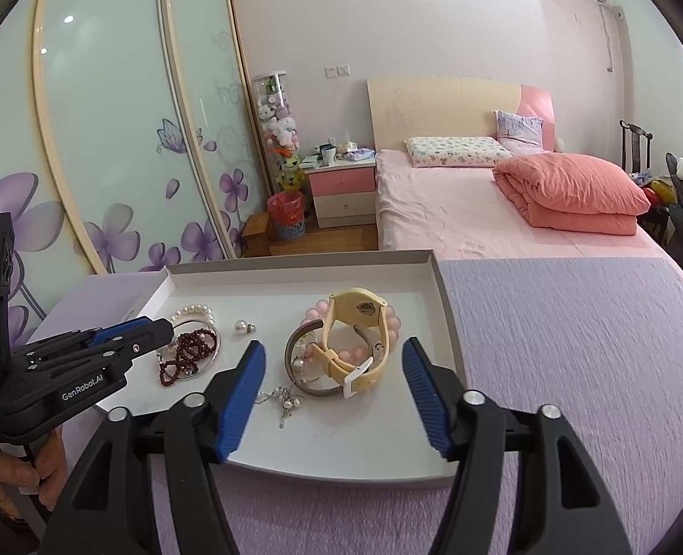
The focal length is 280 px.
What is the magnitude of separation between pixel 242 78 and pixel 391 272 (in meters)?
2.145

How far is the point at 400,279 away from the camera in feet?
0.906

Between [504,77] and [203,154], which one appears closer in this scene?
[203,154]

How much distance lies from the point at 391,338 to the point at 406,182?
1.297 m

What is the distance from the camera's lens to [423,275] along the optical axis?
270 millimetres

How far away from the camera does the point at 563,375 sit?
16.2 cm

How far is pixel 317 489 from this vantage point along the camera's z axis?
135mm

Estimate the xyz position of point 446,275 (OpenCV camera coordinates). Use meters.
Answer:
(0.112, -0.002, 0.285)

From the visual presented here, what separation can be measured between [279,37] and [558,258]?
222.5 cm

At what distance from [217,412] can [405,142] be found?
2021 mm

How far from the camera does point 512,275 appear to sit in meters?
0.267

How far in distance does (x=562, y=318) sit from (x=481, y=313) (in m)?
0.089

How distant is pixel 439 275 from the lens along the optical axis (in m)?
0.238

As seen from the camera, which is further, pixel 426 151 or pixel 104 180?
pixel 426 151

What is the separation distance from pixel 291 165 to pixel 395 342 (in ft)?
6.249

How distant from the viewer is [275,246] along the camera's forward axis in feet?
6.227

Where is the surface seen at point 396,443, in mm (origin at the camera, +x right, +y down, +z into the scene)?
(36, 106, 154)

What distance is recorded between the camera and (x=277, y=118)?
5.514 feet

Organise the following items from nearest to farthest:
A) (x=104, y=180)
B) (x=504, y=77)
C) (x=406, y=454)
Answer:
(x=406, y=454)
(x=104, y=180)
(x=504, y=77)

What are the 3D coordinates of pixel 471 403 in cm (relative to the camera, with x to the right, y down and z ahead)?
(3.9, 3.8, 7.1)

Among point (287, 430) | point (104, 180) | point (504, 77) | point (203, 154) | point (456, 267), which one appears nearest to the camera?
point (287, 430)

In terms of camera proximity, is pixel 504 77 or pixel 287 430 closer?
pixel 287 430

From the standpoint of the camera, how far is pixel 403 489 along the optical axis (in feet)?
0.422
